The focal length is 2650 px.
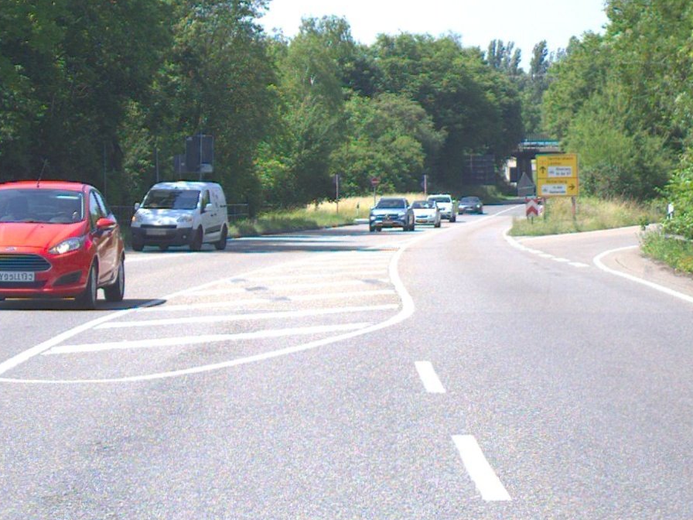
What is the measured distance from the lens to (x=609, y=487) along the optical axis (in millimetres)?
12769

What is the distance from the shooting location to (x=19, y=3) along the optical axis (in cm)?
6610

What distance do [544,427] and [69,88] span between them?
62403 mm

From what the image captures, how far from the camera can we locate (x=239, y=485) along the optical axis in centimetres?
1265

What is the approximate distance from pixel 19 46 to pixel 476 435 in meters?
58.0

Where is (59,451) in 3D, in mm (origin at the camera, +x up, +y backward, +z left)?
(-1012, -14068, 1523)

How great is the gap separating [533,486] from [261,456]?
6.16ft

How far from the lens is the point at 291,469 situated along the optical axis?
13.5 meters

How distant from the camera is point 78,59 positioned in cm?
7716

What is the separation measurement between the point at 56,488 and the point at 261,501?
1114mm

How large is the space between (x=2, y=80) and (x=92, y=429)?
6148 centimetres

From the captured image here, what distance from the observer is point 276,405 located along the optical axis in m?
17.0

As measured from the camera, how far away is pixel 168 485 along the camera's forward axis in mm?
12646

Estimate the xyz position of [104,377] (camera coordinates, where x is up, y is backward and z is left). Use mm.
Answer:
(-842, -19125, 1746)

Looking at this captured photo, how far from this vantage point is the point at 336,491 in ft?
40.8

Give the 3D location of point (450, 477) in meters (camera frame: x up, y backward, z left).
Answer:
(-1.06, -13.11, -0.51)

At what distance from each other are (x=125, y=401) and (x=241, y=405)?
771 mm

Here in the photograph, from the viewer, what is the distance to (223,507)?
468 inches
